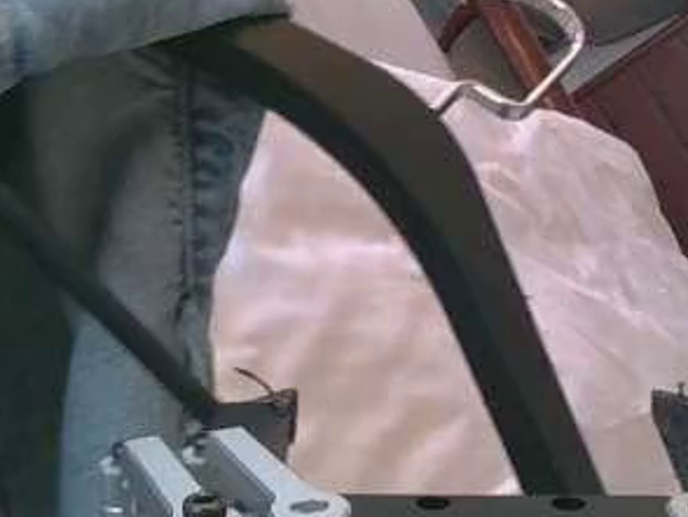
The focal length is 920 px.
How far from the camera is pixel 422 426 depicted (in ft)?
2.15

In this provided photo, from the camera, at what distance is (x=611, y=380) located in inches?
36.72

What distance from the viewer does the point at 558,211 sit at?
111.5cm

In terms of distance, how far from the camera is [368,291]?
68.7cm

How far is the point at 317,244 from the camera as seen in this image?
2.211ft

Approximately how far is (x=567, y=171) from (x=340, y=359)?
677 mm

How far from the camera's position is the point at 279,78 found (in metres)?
0.27

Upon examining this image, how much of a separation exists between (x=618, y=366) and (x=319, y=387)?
48.7 cm

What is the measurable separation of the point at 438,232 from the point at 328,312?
365mm

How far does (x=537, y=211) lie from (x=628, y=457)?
318 mm

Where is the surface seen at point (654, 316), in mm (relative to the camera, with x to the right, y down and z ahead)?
(411, 78, 1186)

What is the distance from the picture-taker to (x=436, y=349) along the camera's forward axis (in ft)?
2.35

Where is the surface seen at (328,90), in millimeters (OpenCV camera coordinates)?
(-4, -52, 279)

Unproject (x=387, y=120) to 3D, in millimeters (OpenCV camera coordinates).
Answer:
(14, -44, 287)

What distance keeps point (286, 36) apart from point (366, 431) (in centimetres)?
37.7

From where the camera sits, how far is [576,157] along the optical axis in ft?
4.13

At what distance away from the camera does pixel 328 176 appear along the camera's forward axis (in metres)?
0.73
